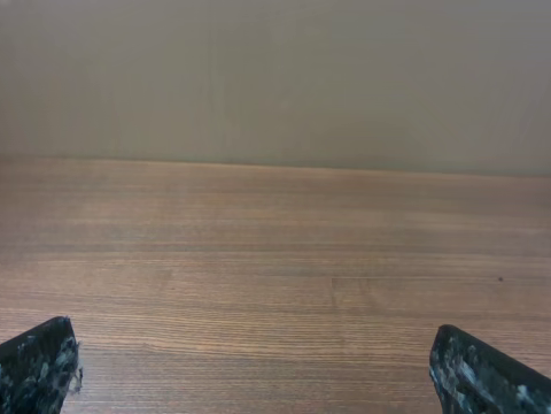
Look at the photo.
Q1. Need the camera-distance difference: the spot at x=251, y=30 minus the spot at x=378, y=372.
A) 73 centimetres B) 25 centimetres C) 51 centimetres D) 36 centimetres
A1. B) 25 centimetres

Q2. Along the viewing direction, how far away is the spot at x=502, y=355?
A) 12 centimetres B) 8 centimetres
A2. B) 8 centimetres

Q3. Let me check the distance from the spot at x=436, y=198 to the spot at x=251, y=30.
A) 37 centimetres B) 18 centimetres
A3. A) 37 centimetres

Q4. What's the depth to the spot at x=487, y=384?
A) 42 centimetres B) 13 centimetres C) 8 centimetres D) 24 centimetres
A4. C) 8 centimetres

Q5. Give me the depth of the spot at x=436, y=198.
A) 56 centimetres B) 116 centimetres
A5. A) 56 centimetres

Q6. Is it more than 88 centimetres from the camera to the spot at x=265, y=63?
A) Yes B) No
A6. B) No

